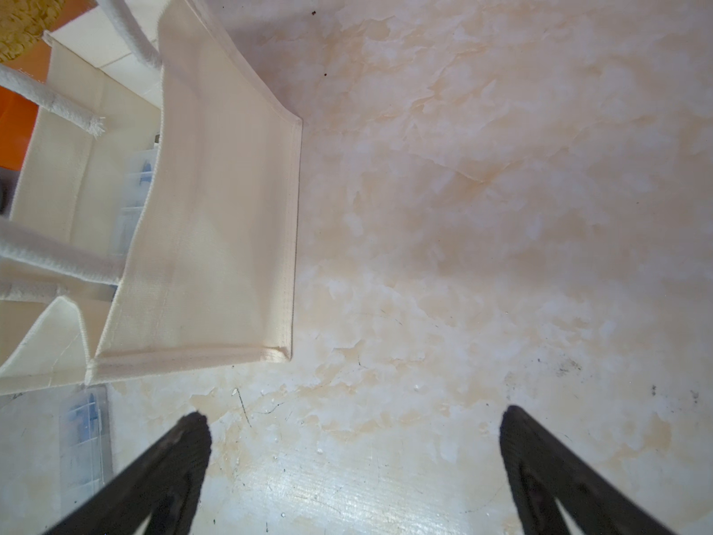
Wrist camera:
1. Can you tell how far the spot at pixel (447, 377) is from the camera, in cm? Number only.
25.0
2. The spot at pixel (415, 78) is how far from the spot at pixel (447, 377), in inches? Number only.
10.8
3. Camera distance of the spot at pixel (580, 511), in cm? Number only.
6.5
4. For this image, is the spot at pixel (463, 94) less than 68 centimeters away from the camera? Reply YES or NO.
YES
